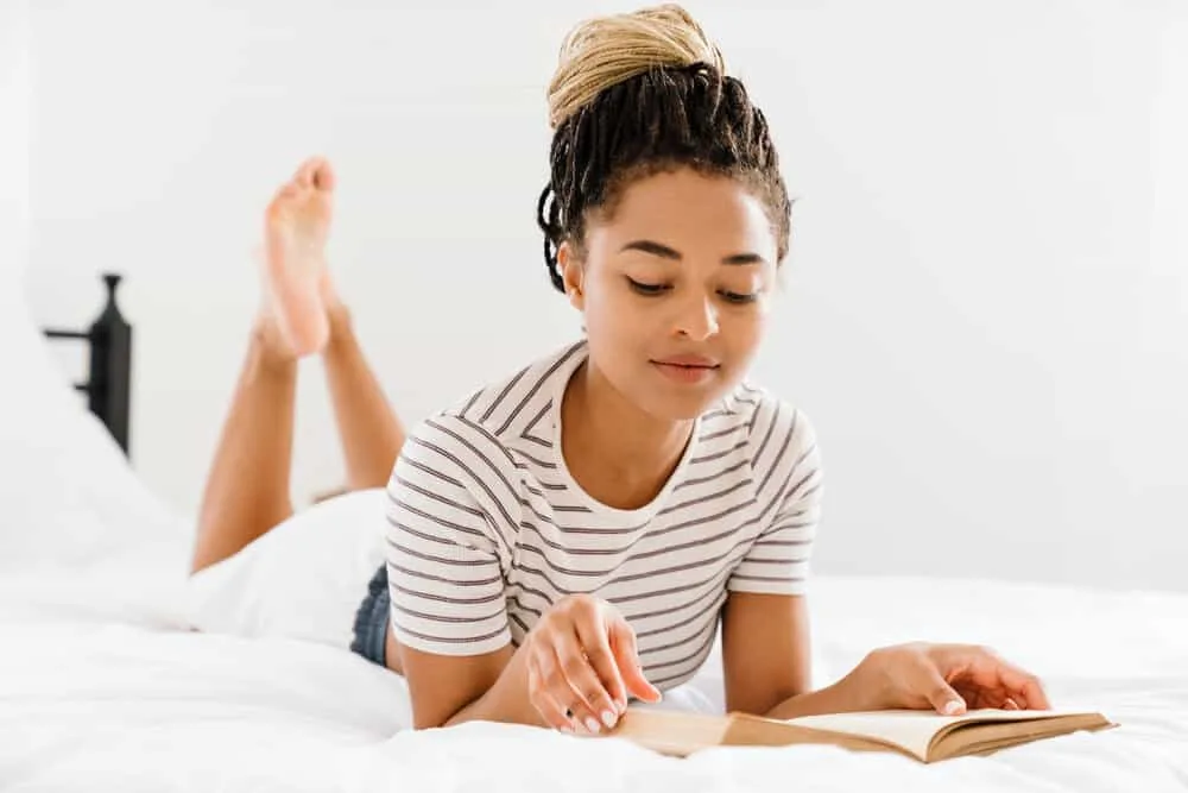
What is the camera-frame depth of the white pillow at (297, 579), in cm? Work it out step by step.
Edge pixels: (192, 575), (374, 574)
Physical size across the line of sight ≈ 20.5 cm
Apparent size = √((374 - 192)² + (575 - 574)²) = 182 px
Focal length ≈ 1510 px
Depth = focal length · physical size / apparent size = 1510 · 20.5 / 182 = 170.1 cm
